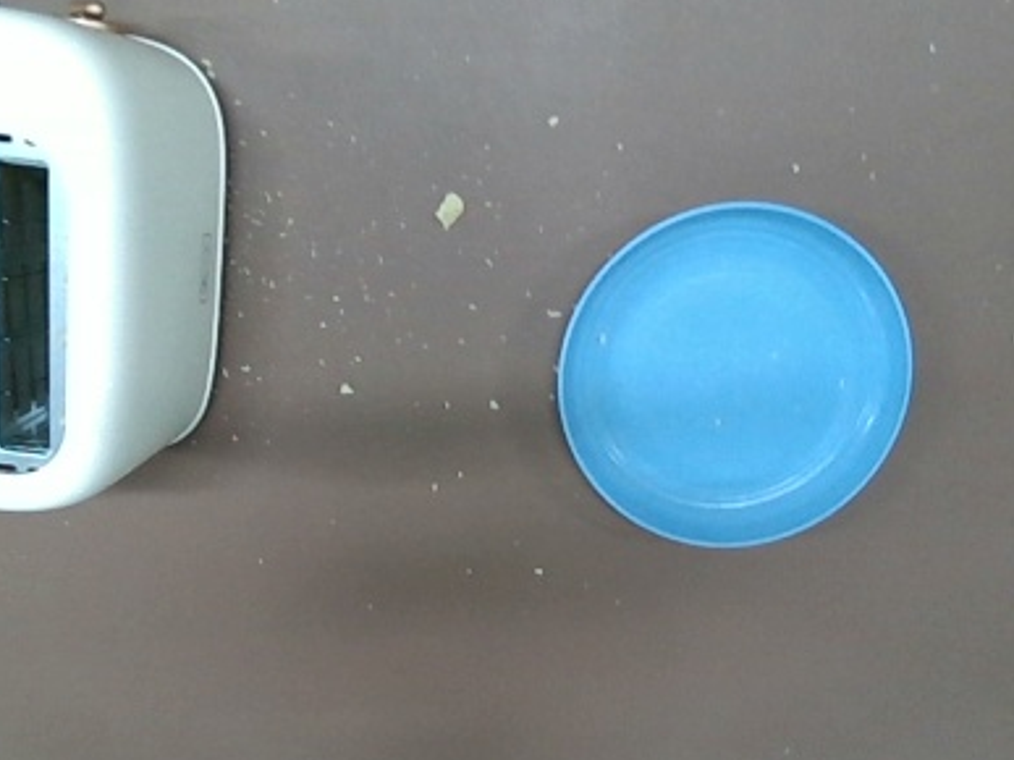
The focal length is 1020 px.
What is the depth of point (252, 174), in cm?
58.4
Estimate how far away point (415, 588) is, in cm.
64.9
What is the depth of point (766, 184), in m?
0.570
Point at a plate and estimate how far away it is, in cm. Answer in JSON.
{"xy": [737, 365], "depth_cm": 59.4}
